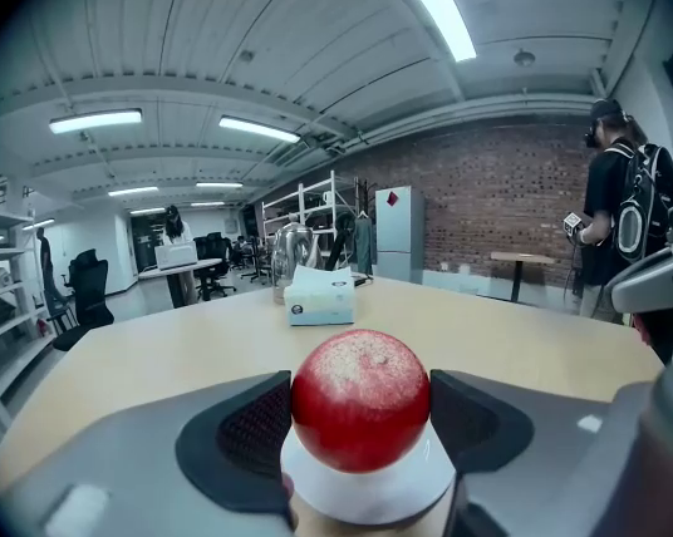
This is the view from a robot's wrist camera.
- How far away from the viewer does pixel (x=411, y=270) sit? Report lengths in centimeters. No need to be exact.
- Roughly 239 centimeters
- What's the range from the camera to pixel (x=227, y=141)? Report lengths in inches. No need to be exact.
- Roughly 119 inches
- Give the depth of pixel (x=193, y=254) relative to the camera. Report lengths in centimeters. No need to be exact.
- Roughly 195 centimeters
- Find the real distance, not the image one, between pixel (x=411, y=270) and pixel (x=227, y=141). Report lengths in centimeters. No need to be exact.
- Roughly 393 centimeters
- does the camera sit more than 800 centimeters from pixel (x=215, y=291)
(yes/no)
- No
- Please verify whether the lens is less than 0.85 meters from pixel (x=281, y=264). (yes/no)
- Yes
